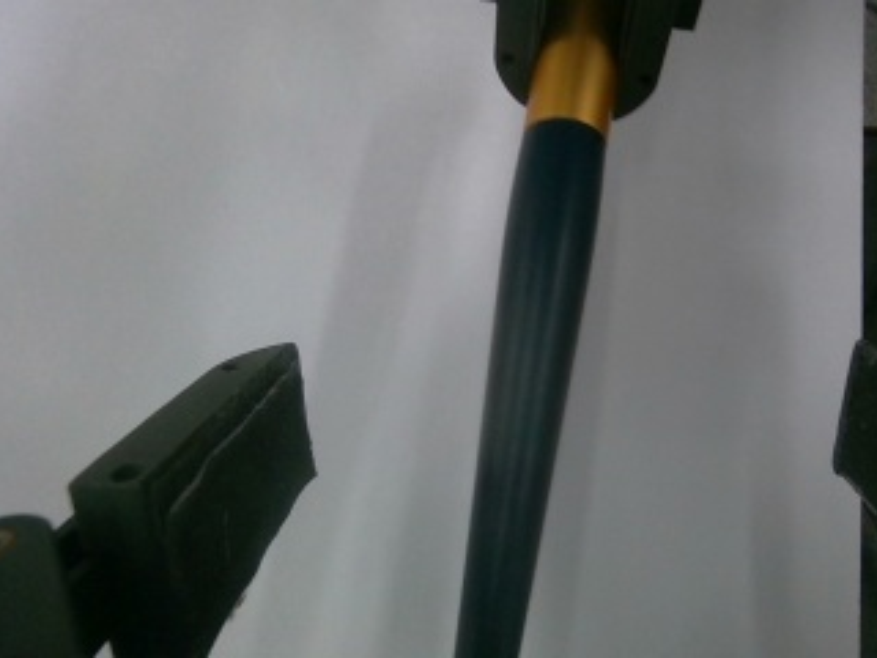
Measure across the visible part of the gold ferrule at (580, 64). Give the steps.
Actual span: about 1.5 cm
Edges: (537, 58), (616, 70)
Apparent span = sqrt((616 - 537)^2 + (70 - 58)^2) = 80 px
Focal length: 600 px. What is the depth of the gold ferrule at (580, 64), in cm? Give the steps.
Depth = focal length * actual span / apparent span = 600 * 1.5 / 80 = 11.2 cm
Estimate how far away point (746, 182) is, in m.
0.200
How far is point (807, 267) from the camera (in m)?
0.193
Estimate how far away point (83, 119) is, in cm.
18.3
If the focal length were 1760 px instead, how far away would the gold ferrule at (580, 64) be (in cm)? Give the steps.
Depth = focal length * actual span / apparent span = 1760 * 1.5 / 80 = 33.0 cm
